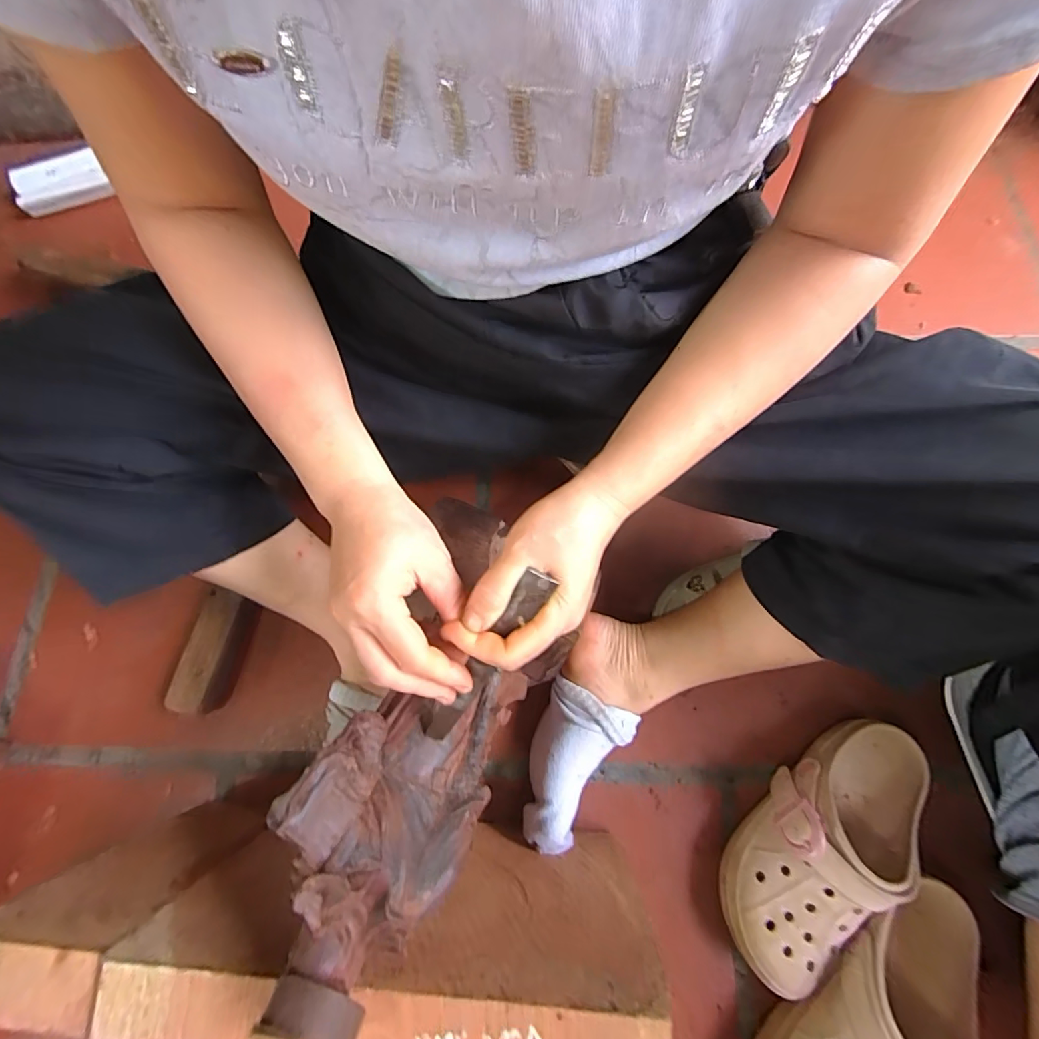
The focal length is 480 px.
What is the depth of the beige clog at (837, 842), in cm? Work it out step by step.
Endpoints: (732, 939), (926, 758)
Real size: about 23.7 cm
Apparent size = sqrt((926 - 732)^2 + (939 - 758)^2) = 265 px
Depth = focal length * real size / apparent size = 480 * 23.7 / 265 = 42.9 cm
